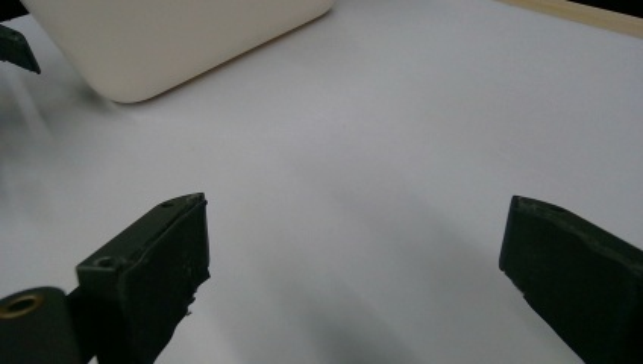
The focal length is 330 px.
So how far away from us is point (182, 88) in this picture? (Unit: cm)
27.3cm.
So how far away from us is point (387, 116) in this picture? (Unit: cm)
23.1cm.
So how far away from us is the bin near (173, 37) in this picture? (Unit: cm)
24.0cm.
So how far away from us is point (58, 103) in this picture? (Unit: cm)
27.3cm.
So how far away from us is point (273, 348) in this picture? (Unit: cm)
14.2cm.
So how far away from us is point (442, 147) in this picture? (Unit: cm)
20.8cm.
